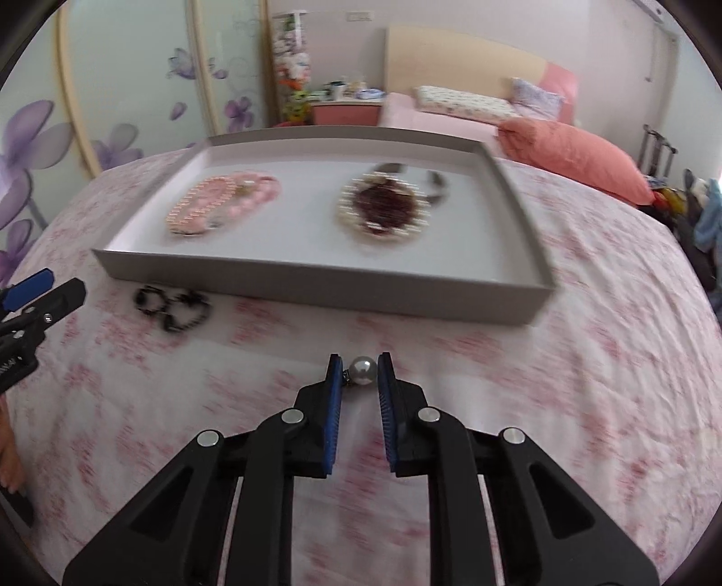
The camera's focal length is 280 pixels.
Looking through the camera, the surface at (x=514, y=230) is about 0.176 m away.
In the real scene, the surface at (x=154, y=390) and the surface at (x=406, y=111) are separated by 1.679 m, point to point.
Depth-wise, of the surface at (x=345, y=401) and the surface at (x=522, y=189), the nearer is the surface at (x=345, y=401).
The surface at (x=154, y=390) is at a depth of 0.116 m.
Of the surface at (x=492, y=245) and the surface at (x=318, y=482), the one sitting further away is the surface at (x=492, y=245).
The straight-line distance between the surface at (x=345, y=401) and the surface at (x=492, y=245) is 0.147 m.
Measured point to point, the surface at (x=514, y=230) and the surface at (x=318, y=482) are 0.196 m apart.
